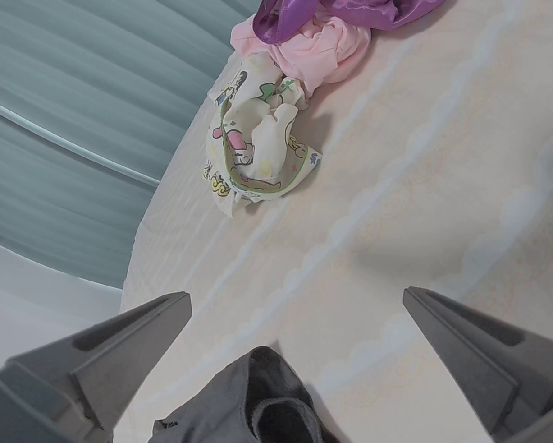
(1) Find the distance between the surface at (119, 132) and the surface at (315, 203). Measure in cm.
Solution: 164.0
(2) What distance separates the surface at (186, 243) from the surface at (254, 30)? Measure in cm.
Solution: 39.2
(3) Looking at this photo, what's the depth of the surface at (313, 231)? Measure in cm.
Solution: 19.1
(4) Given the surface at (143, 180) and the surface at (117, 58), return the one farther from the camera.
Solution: surface at (143, 180)
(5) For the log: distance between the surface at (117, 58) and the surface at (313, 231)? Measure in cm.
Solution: 156.1
